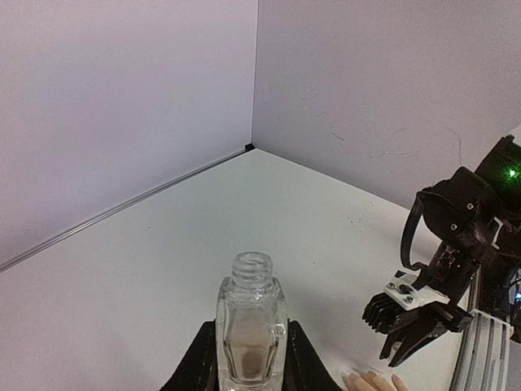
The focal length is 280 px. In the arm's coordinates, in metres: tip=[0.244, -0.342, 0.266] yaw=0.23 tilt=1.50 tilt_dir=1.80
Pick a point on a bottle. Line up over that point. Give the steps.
Bottle: pixel (250, 334)
Going straight down, the gripper lands at: (254, 330)
Error right in the image ≈ -0.002 m
Error up in the image ≈ -0.011 m
Image right, in the arm's axes = (cos(yaw), sin(yaw)) = (cos(0.23), sin(0.23)) = (0.974, 0.228)
Image up, in the arm's axes = (-sin(yaw), cos(yaw)) = (-0.228, 0.974)
Move = error right × image right + error up × image up = -0.002 × (0.974, 0.228) + (-0.011) × (-0.228, 0.974) = (0.001, -0.011) m
Target = tip + move = (0.244, -0.342) + (0.001, -0.011) = (0.245, -0.353) m
Length of the move = √(0.001² + (-0.011)²) = 0.011 m
Already lined up (within 0.02 m)? 0.011 < 0.02, so yes
